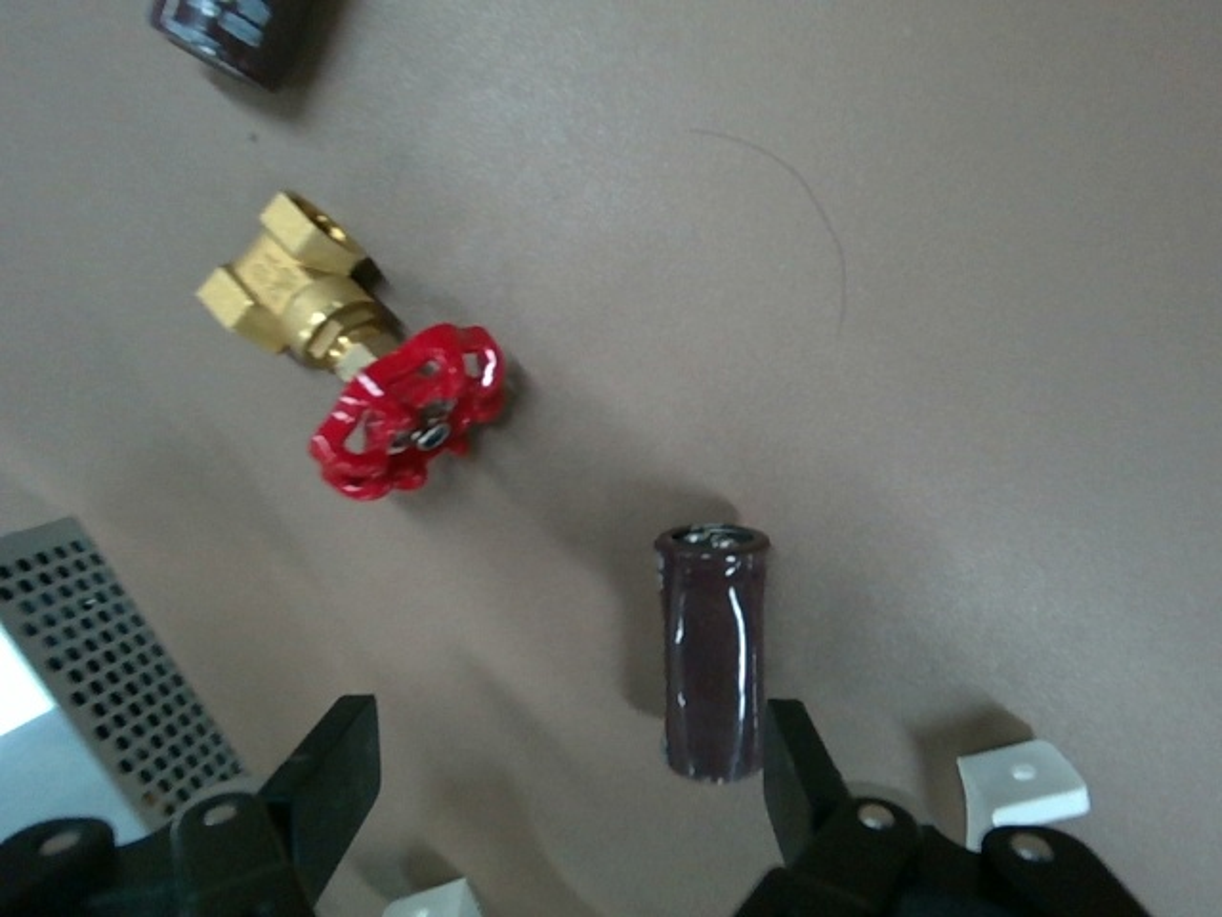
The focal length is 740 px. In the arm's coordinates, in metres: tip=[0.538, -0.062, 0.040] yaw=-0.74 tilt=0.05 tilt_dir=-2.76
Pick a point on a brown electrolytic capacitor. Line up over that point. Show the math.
Brown electrolytic capacitor: at (711, 564)
Spot straight below the gripper: (585, 659)
Gap right in the image ≈ 0.033 m
Gap up in the image ≈ 0.035 m
Image right, in the arm's axes = (cos(yaw), sin(yaw)) = (cos(-0.74), sin(-0.74)) = (0.738, -0.674)
Image up, in the arm's axes = (-sin(yaw), cos(yaw)) = (0.674, 0.738)
Move = gap right * image right + gap up * image up = 0.033 * (0.738, -0.674) + 0.035 * (0.674, 0.738) = (0.048, 0.004) m
New position = tip + move = (0.538, -0.062) + (0.048, 0.004) = (0.586, -0.058) m
Distance to move = sqrt(0.048^2 + 0.004^2) = 0.048 m
Lined up before moving (within 0.02 m)? 0.048 >= 0.02, so no
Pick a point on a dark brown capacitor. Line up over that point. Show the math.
Dark brown capacitor: at (249, 39)
Spot straight below the gripper: (585, 659)
Gap right in the image ≈ -0.071 m
Gap up in the image ≈ 0.160 m
Image right, in the arm's axes = (cos(yaw), sin(yaw)) = (cos(-0.74), sin(-0.74)) = (0.738, -0.674)
Image up, in the arm's axes = (-sin(yaw), cos(yaw)) = (0.674, 0.738)
Move = gap right * image right + gap up * image up = -0.071 * (0.738, -0.674) + 0.160 * (0.674, 0.738) = (0.055, 0.166) m
New position = tip + move = (0.538, -0.062) + (0.055, 0.166) = (0.593, 0.104) m
Distance to move = sqrt(0.055^2 + 0.166^2) = 0.175 m
Lined up before moving (within 0.02 m)? 0.175 >= 0.02, so no
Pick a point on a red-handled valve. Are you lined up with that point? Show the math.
Red-handled valve: at (405, 411)
Spot straight below the gripper: (585, 659)
Gap right in the image ≈ -0.033 m
Gap up in the image ≈ 0.075 m
Image right, in the arm's axes = (cos(yaw), sin(yaw)) = (cos(-0.74), sin(-0.74)) = (0.738, -0.674)
Image up, in the arm's axes = (-sin(yaw), cos(yaw)) = (0.674, 0.738)
Move = gap right * image right + gap up * image up = -0.033 * (0.738, -0.674) + 0.075 * (0.674, 0.738) = (0.026, 0.078) m
New position = tip + move = (0.538, -0.062) + (0.026, 0.078) = (0.564, 0.016) m
Distance to move = sqrt(0.026^2 + 0.078^2) = 0.082 m
Lined up (within 0.02 m)? 0.082 >= 0.02, so no
